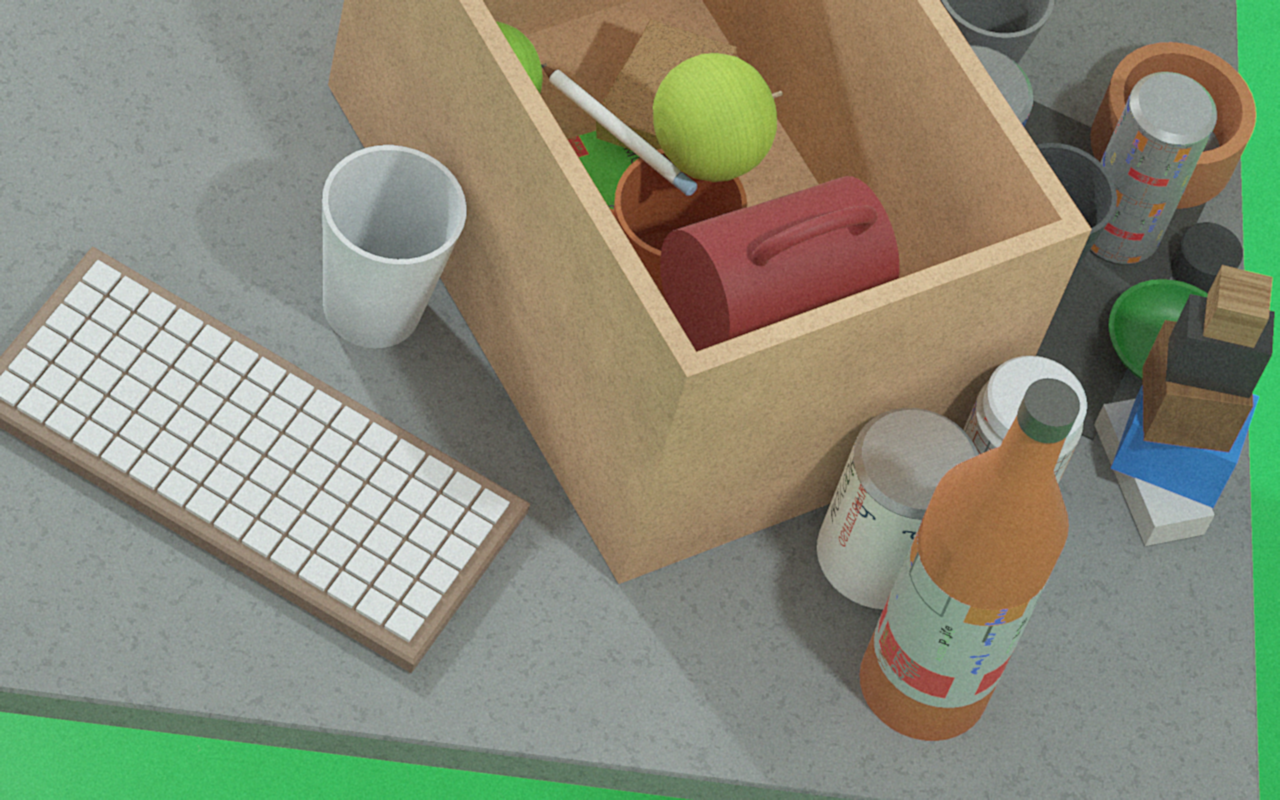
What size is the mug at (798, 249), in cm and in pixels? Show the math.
Real span ≈ 13.3 cm
Endpoints: (666, 298), (888, 217)
Span in pixels = √((888 - 666)² + (298 - 217)²) = 236 px
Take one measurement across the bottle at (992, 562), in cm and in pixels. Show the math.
Real span ≈ 7.5 cm
Endpoints: (919, 527), (1043, 587)
Span in pixels = √((1043 - 919)² + (587 - 527)²) = 138 px
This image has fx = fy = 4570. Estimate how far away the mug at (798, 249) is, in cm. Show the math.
Depth = focal length × real span / span in pixels = 4570 × 13.3 / 236 = 257.5 cm
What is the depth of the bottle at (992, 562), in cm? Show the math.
Depth = focal length × real span / span in pixels = 4570 × 7.5 / 138 = 248.4 cm
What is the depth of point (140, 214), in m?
2.708
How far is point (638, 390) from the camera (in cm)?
250.6
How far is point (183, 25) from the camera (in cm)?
278.8
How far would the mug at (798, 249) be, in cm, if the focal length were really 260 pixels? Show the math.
Depth = focal length × real span / span in pixels = 260 × 13.3 / 236 = 14.7 cm
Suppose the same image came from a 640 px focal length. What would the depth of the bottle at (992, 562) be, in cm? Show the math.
Depth = focal length × real span / span in pixels = 640 × 7.5 / 138 = 34.8 cm
